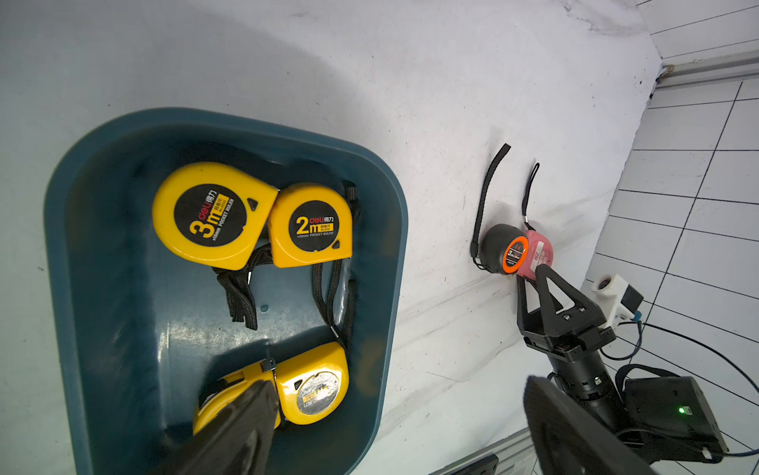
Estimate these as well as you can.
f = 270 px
Q: 5 centimetres forward along the gripper axis — would that still leave it short of the small yellow plastic tape measure at pixel [212, 205]?
A: Yes.
Q: L/R offset to the small yellow plastic tape measure at pixel [212, 205] from the tips? Measure in centimetres. No need to be exact. Don't use digits.
A: Ten centimetres to the left.
